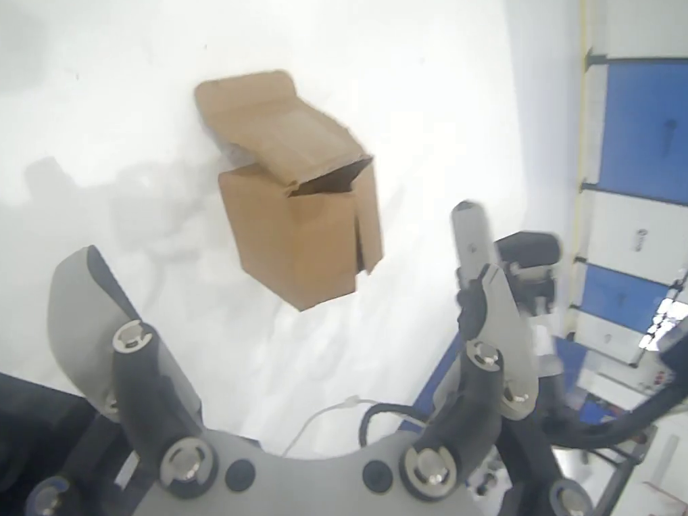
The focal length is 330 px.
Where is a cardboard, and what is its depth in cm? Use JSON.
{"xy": [303, 214], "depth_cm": 17.7}
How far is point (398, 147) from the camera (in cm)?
34.4
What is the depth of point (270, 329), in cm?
30.8
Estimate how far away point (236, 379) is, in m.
0.301
